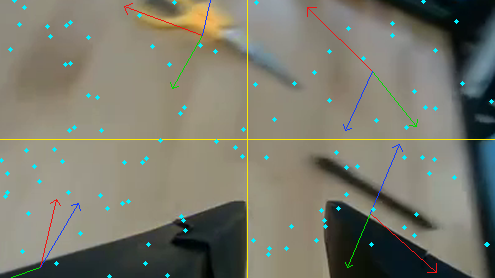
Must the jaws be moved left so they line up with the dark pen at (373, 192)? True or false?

false

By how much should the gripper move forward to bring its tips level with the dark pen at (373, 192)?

That'd be 25.6 cm.

